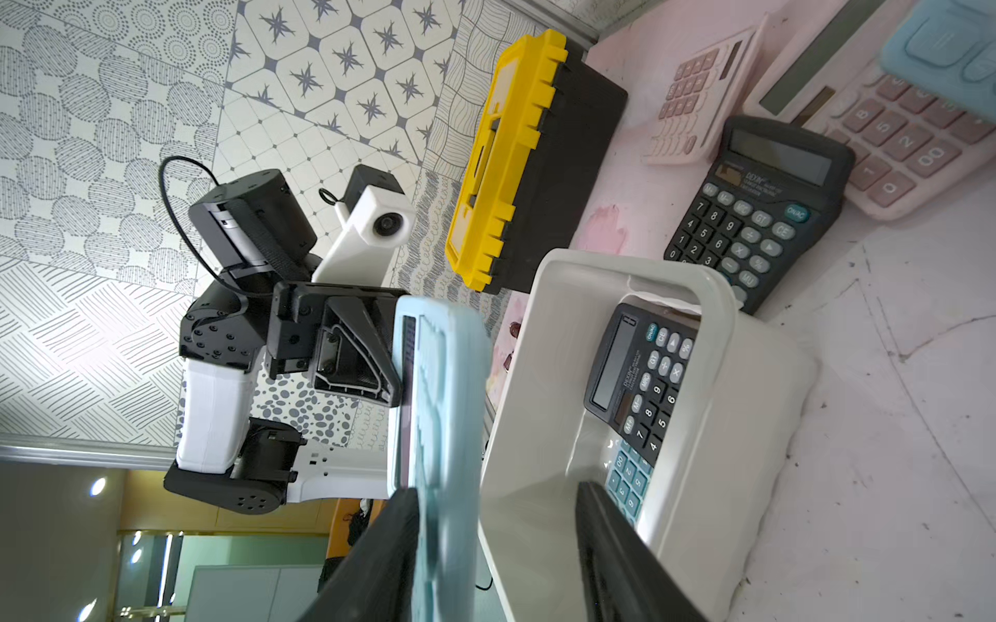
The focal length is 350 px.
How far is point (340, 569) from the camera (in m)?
0.065
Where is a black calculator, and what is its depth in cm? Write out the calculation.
Location: (765, 206)
Opposite edges: (702, 185), (818, 239)
Apparent size = sqrt((818 - 702)^2 + (239 - 185)^2) = 128 px
Real size ≈ 11.0 cm
Depth = focal length * real size / apparent size = 350 * 11.0 / 128 = 30.1 cm
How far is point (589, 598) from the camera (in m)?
0.086
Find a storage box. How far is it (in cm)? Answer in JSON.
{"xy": [752, 374], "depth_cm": 20.9}
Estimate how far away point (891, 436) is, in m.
0.214
